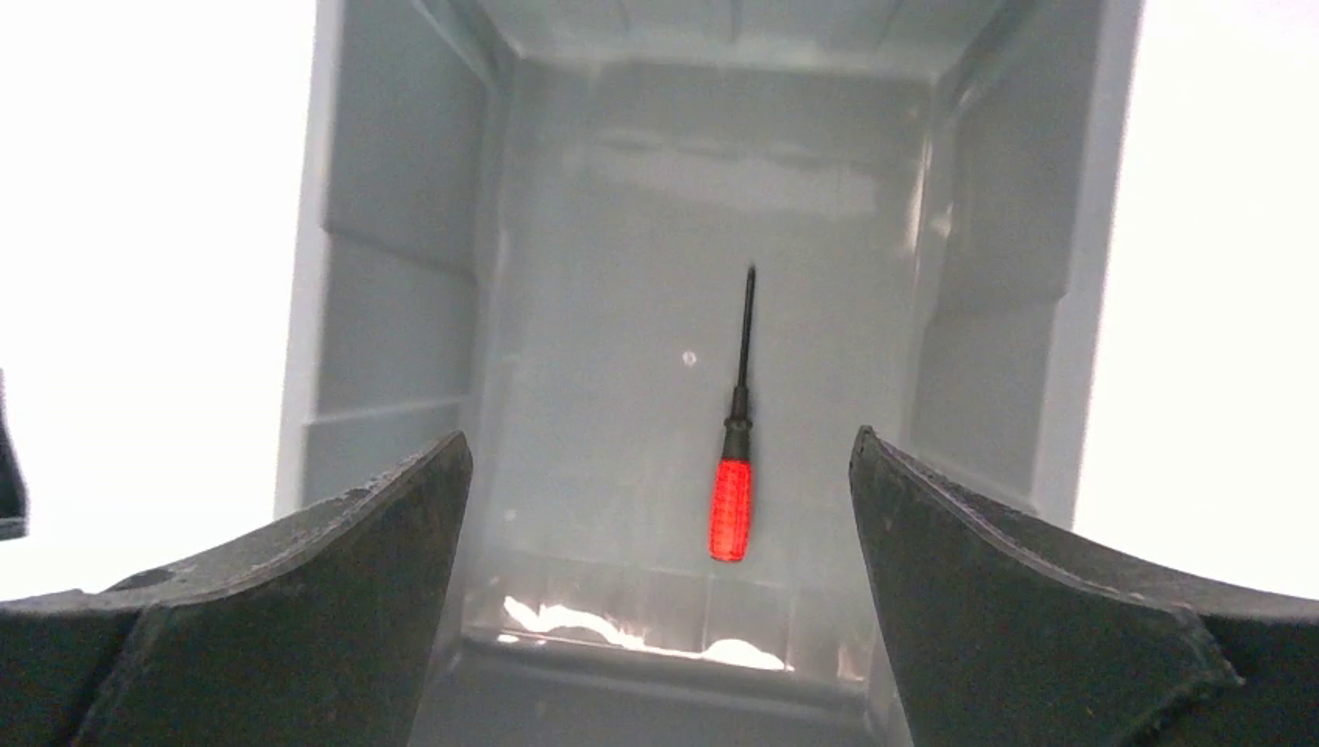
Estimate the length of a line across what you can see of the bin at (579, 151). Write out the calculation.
Actual size ≈ 28.5 cm
Opposite edges: (288, 372), (1089, 372)
Size in the image = 1089 − 288 = 801 px
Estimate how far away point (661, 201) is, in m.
0.40
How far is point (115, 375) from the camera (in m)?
0.43
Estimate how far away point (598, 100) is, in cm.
39.8
